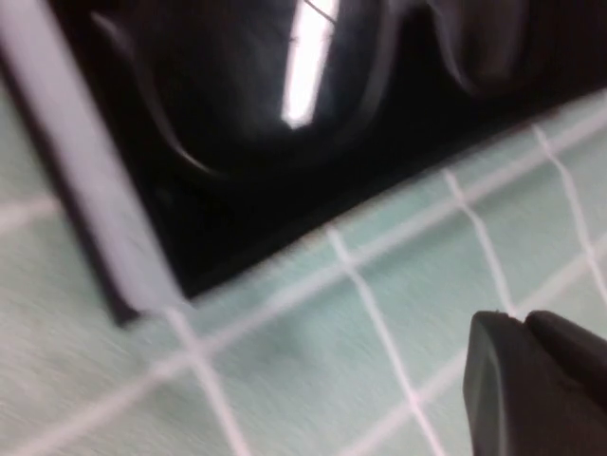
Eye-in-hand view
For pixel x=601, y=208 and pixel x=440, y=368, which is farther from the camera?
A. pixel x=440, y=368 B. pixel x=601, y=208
B
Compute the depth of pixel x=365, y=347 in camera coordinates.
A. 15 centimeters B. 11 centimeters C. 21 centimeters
A
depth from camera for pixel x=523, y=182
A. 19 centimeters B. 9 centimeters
A
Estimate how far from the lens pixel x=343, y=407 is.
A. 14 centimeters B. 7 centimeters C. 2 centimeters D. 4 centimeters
A
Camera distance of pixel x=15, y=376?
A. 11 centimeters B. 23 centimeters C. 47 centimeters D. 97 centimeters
A
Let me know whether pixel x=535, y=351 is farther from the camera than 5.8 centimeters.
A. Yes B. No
A
